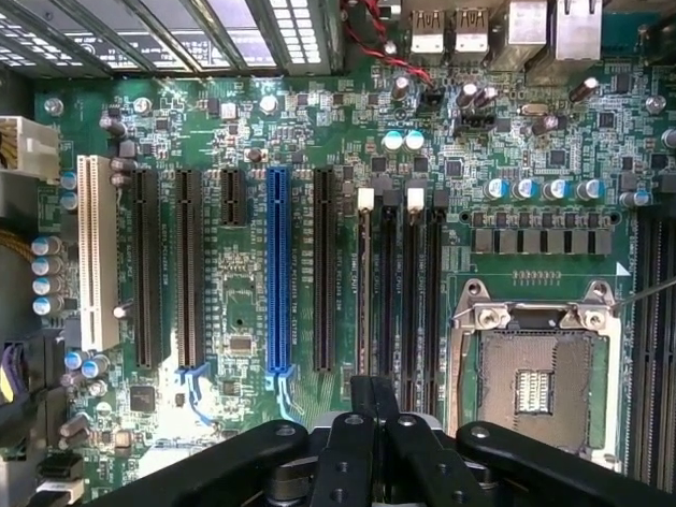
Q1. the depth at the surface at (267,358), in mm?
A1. The depth is 189 mm.

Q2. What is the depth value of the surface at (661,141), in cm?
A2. The camera is 19 cm from the surface at (661,141).

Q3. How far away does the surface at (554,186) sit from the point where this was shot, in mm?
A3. Roughly 180 mm.

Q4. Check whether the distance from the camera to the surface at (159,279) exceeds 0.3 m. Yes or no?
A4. No.

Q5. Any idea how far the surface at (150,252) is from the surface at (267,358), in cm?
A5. Close to 7 cm.

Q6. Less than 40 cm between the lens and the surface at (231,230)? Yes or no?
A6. Yes.

